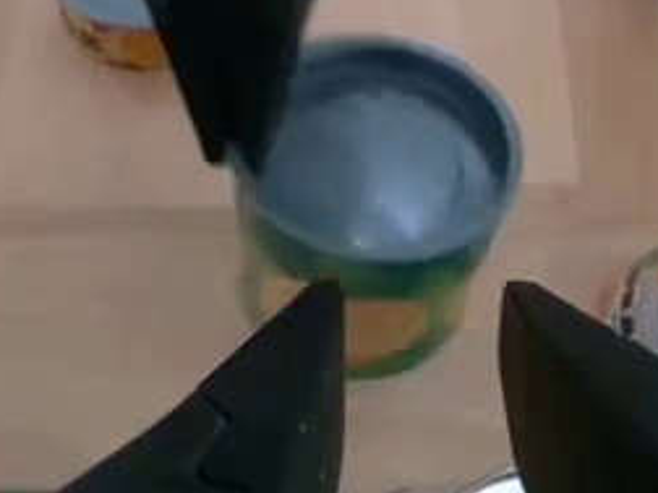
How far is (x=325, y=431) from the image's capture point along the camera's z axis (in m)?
0.08

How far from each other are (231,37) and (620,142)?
23.4 cm

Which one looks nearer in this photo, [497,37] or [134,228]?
[134,228]

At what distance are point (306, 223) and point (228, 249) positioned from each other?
0.309ft

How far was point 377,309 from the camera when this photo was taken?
0.18 metres

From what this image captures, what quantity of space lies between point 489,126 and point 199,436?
5.51 inches

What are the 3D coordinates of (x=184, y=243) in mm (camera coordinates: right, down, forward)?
(-45, -1, 268)

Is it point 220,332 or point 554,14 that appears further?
point 554,14

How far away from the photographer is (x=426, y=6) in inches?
14.32

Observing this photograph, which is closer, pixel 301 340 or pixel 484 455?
pixel 301 340

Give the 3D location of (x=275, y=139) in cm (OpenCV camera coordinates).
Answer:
(-1.2, -2.4, 18.7)

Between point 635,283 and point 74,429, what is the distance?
169 mm

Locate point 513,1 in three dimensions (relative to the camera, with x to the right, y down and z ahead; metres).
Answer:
(0.082, -0.110, 0.371)

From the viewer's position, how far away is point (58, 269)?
0.26 m

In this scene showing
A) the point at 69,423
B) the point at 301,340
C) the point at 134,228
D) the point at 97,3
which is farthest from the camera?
the point at 97,3

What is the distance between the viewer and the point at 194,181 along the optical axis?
1.064 ft

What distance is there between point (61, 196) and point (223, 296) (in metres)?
0.09

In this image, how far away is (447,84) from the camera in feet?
0.64

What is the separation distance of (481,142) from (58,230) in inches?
5.53

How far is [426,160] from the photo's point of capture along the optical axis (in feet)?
0.62

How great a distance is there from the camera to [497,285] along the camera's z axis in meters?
0.28

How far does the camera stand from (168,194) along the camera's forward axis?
1.054ft

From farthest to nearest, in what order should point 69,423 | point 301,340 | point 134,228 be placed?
point 134,228, point 69,423, point 301,340
